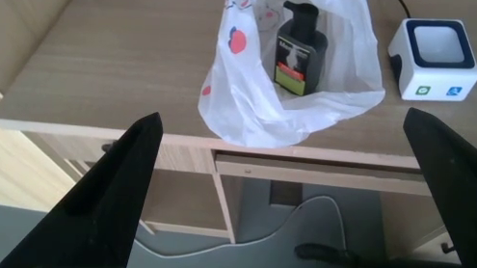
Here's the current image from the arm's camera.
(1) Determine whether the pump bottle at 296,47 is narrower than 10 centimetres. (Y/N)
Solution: Y
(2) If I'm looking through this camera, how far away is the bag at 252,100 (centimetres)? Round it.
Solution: 37 centimetres
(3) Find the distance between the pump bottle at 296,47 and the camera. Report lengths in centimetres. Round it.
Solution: 42 centimetres
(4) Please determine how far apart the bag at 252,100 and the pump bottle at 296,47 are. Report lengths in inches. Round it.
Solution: 4 inches
